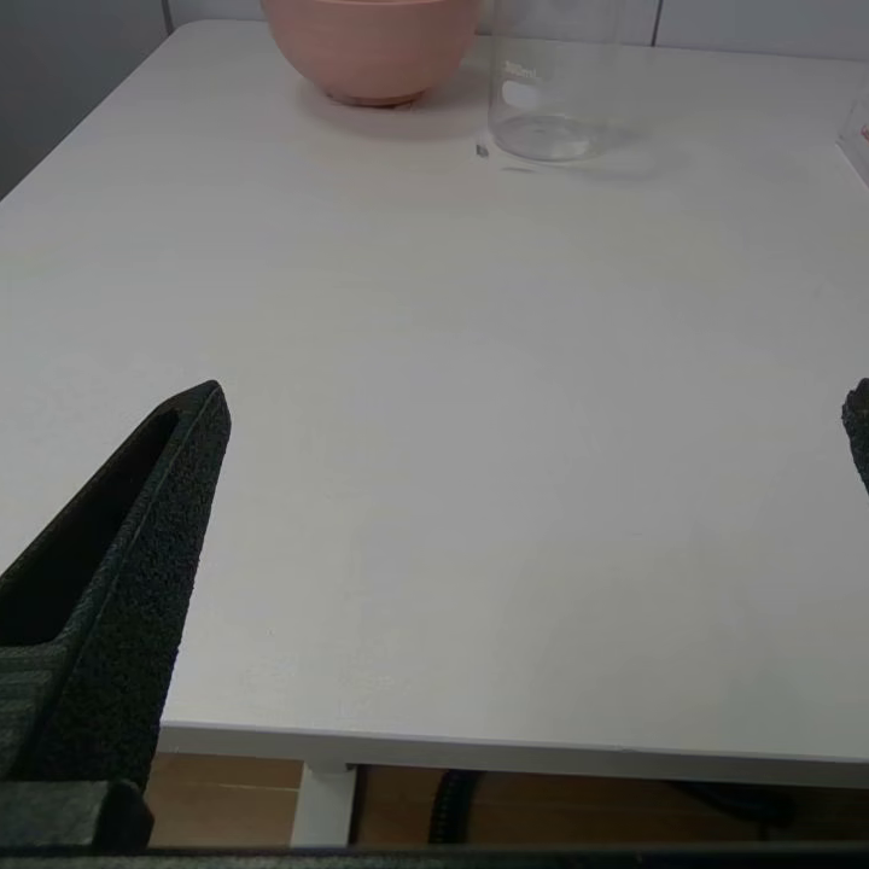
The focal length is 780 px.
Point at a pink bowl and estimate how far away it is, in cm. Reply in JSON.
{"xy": [377, 50], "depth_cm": 46.4}
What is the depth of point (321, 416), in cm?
30.5
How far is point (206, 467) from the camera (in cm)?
10.7
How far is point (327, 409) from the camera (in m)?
0.308
